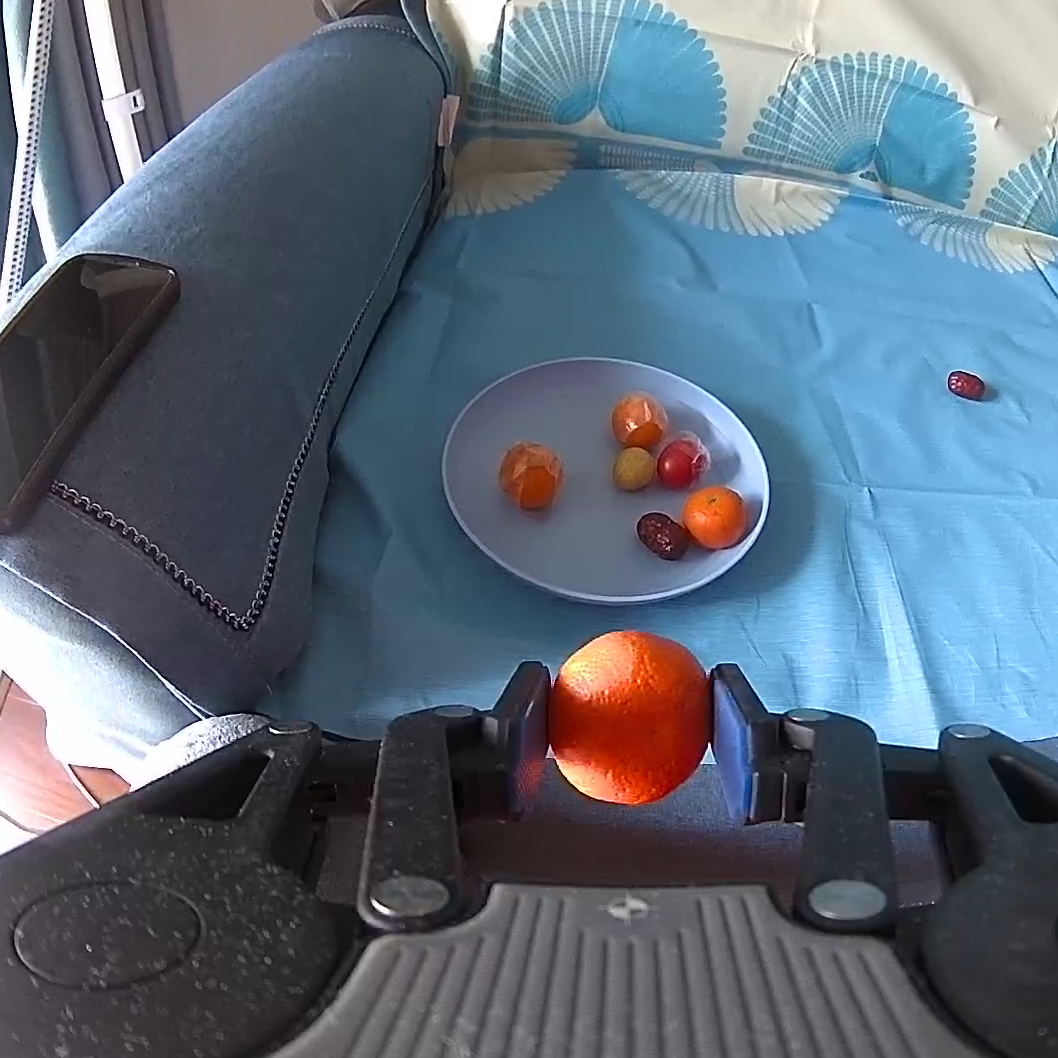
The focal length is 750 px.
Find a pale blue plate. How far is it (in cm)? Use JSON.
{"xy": [495, 522], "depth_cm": 42.4}
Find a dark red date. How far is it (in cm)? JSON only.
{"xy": [965, 385], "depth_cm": 57.2}
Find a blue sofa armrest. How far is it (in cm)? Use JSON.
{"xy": [256, 283], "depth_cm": 36.9}
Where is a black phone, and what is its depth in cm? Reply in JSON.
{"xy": [44, 387], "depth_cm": 24.7}
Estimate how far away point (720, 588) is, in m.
0.43
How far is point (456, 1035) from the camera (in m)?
0.04
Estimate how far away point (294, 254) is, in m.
0.41
